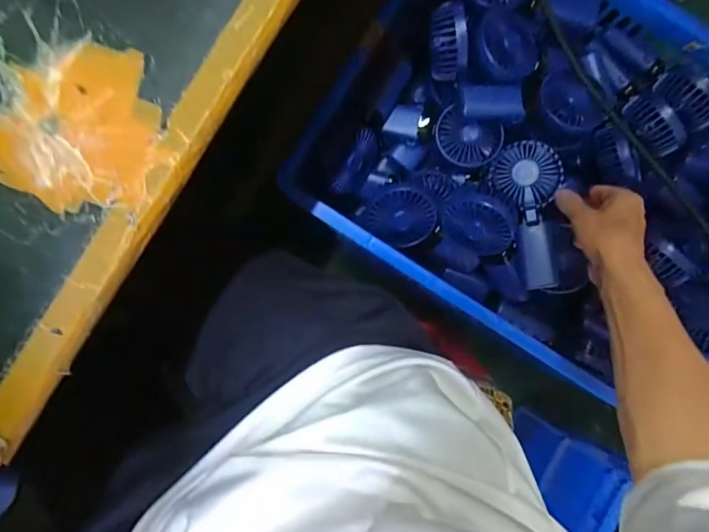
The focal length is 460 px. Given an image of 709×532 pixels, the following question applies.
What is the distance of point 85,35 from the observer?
0.24 meters

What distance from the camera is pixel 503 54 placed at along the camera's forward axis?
22.33 inches

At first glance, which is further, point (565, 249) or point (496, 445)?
point (565, 249)

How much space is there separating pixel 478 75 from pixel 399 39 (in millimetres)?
106

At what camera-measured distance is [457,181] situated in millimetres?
636

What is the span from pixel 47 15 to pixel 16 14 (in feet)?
0.05

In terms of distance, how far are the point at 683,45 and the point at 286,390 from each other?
653 millimetres

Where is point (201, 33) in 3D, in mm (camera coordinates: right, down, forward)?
(-79, -120, 240)

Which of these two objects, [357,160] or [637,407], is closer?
[637,407]

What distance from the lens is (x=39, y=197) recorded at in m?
0.23

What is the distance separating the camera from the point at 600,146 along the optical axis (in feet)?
2.00

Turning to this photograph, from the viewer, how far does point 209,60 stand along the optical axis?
0.24 m

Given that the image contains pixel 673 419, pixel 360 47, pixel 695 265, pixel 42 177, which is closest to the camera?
pixel 42 177

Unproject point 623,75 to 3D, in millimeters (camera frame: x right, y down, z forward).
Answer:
(354, -252, 611)

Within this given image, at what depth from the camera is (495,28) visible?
1.875ft

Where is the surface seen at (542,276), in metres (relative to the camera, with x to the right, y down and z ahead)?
(0.232, 0.013, 0.572)

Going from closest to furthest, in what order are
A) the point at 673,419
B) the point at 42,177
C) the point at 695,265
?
the point at 42,177 < the point at 673,419 < the point at 695,265

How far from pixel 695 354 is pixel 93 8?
46.3cm

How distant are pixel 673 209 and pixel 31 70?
73.6 centimetres

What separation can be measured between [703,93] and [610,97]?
0.10 meters

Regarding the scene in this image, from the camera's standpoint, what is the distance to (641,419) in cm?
36.1

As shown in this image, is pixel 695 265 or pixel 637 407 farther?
pixel 695 265

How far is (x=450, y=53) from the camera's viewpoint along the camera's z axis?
22.21 inches
